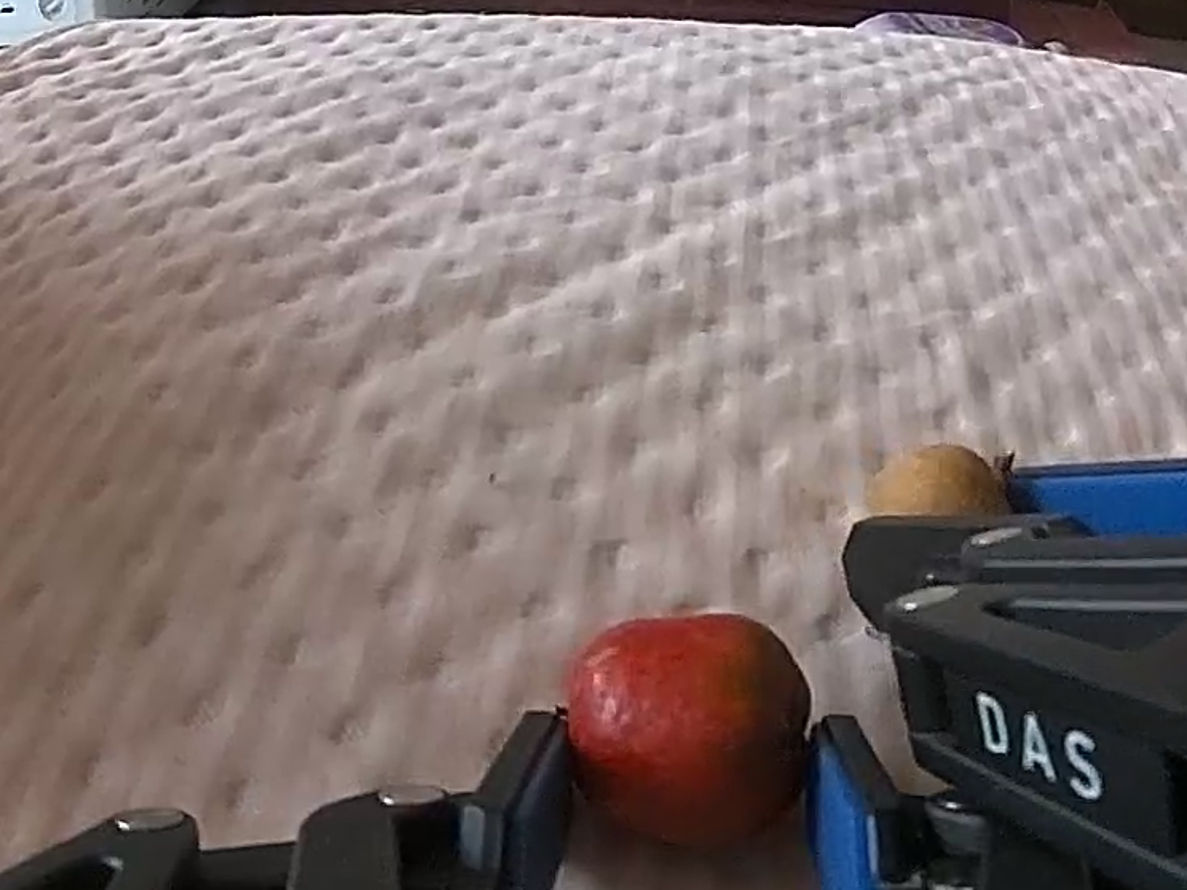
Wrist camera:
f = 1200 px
Which direction in the image, down or up, should the brown fruit seen at <932, 479> be moved toward the red fruit seen at <685, 726>? Return JSON.
Answer: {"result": "down"}
Which horizontal direction in the frame leads the red fruit seen at <685, 726> to the brown fruit seen at <932, 479>? Return JSON.
Answer: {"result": "right"}
Given a 4 centimeters finger opening, is the red fruit seen at <685, 726> too wide? Return JSON.
Answer: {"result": false}
